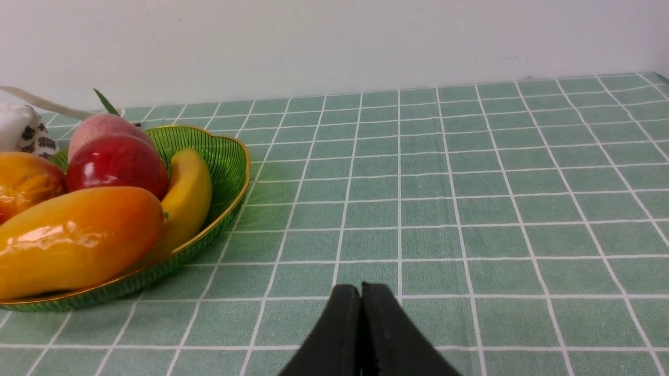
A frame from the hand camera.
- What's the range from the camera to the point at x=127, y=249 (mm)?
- About 302 millimetres
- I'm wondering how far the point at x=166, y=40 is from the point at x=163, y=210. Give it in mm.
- About 367 millimetres
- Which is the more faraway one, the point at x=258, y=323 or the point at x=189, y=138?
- The point at x=189, y=138
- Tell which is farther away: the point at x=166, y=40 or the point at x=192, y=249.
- The point at x=166, y=40
